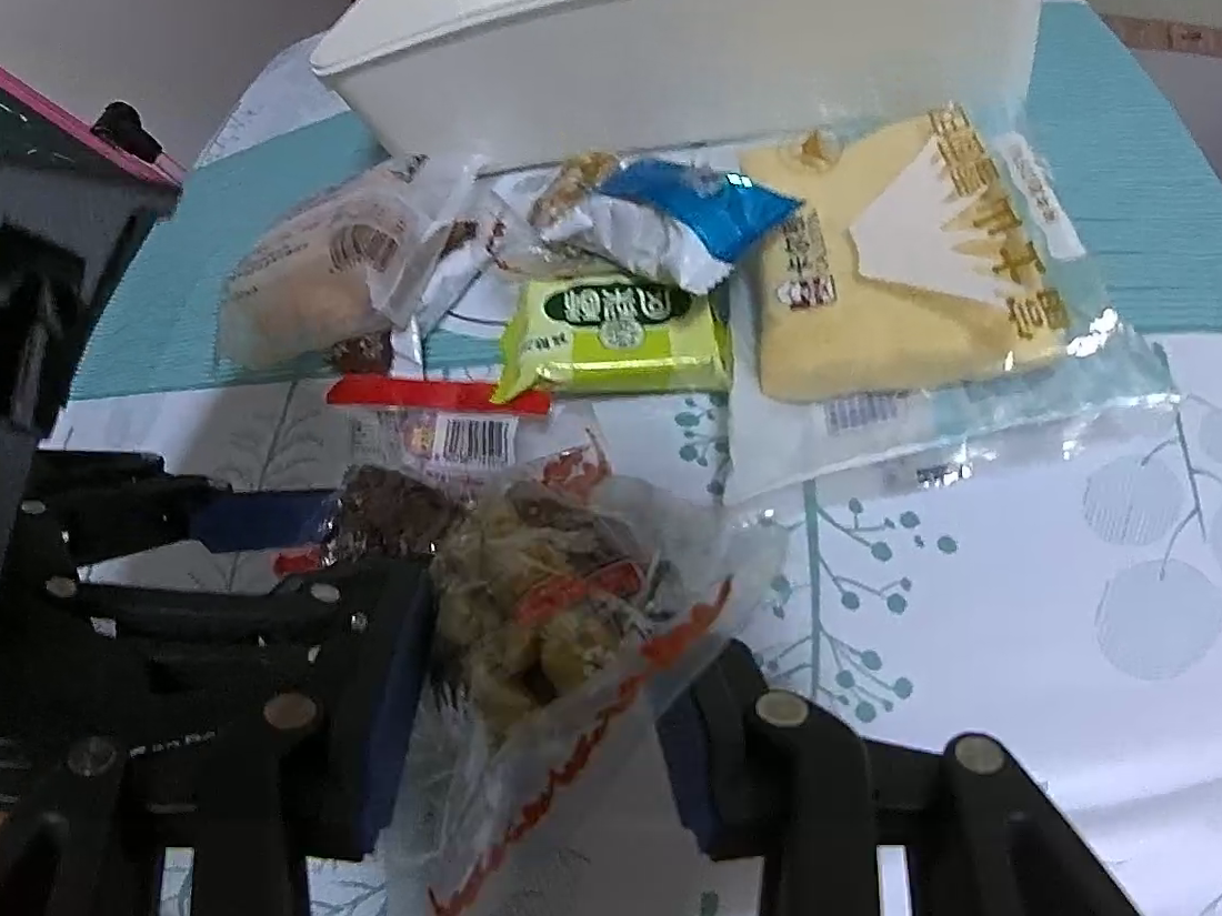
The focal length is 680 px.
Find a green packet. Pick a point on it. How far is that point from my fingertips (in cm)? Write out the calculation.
Where the fingertips would meet: at (537, 591), depth ~ 12.9 cm
Green packet: at (600, 333), depth ~ 20.9 cm
Forward = object depth - fingertip depth = 20.9 - 12.9 = 8.0 cm
Right of the fingertips ~ 2.0 cm
Down from the fingertips ~ -5.8 cm
Distance = sqrt(forward**2 + right**2 + down**2) = sqrt(8.0**2 + 2.0**2 + (-5.8)**2) = 10.1 cm
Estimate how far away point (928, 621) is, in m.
0.14
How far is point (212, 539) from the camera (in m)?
0.18
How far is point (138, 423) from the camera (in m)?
0.33
